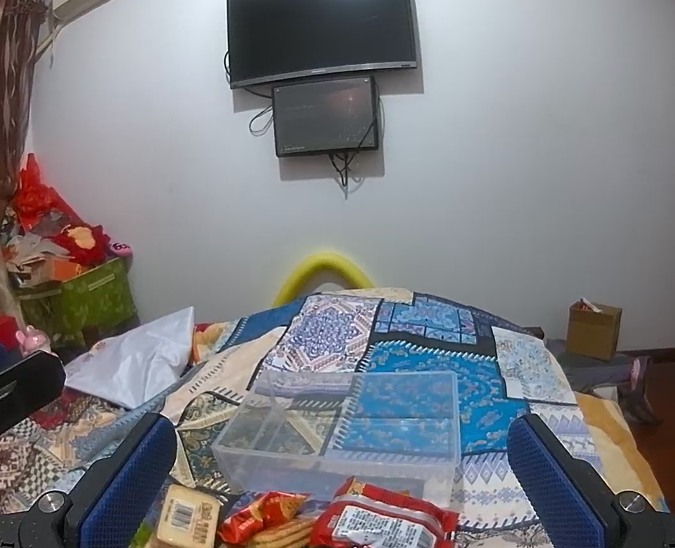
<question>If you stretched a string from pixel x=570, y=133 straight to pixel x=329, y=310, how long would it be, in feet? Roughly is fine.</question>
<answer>4</answer>
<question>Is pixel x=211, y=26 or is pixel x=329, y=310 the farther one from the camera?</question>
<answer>pixel x=211, y=26</answer>
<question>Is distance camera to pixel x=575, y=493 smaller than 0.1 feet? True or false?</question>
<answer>false</answer>
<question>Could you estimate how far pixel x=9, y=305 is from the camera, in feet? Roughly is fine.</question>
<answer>4</answer>
